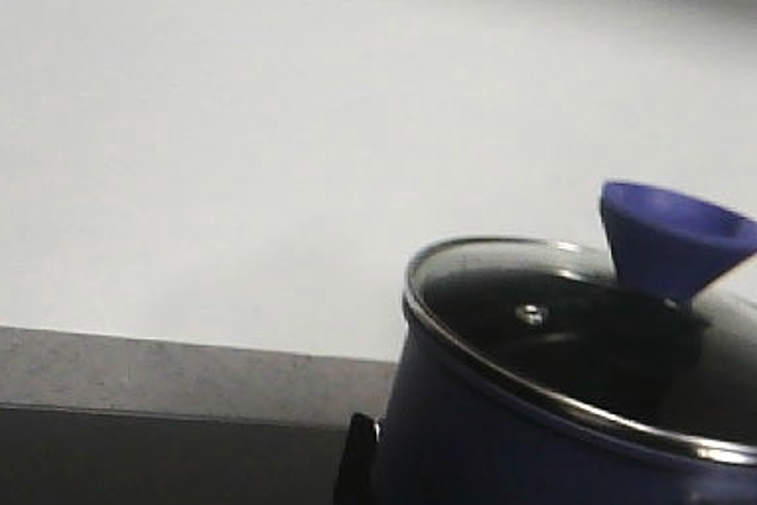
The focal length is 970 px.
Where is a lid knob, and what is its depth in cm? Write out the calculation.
Position in the image: (677, 243)
Edges: (605, 226), (736, 265)
Size in the image = √((736 − 605)² + (265 − 226)²) = 137 px
True size ≈ 4.2 cm
Depth = focal length × true size ÷ size in the image = 970 × 4.2 ÷ 137 = 29.7 cm
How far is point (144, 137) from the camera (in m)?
0.516
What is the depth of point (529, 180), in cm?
58.9
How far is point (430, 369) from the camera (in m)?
0.304
